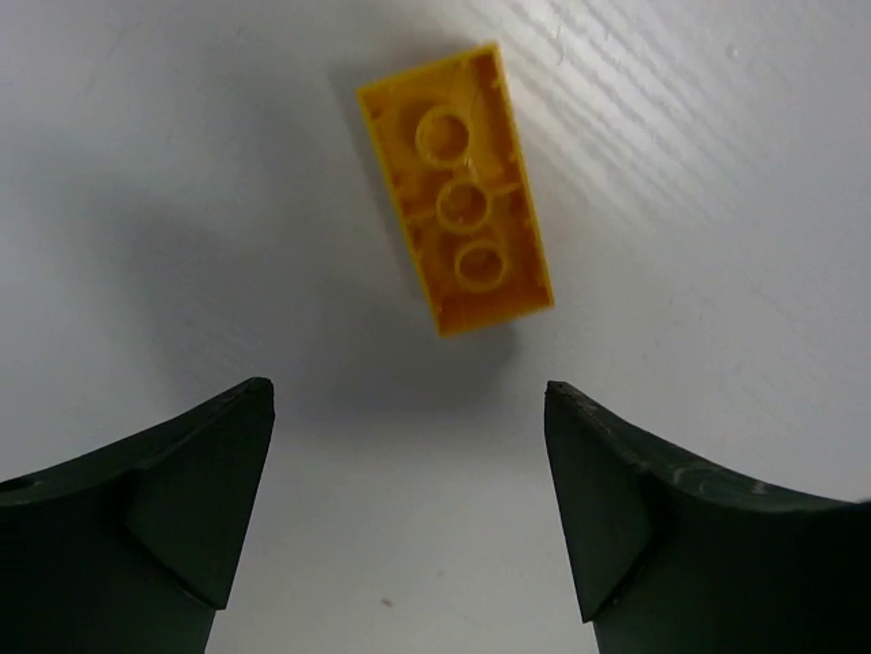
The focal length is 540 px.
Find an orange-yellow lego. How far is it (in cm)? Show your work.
Location: (440, 121)
Edge pixels: (425, 65), (510, 320)
Span in pixels = √((510 - 425)² + (320 - 65)²) = 269 px
Physical span ≈ 6.6 cm
Depth = focal length · physical span / span in pixels = 540 · 6.6 / 269 = 13.2 cm
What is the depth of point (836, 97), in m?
0.139
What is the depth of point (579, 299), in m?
0.166
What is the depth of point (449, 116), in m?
0.121
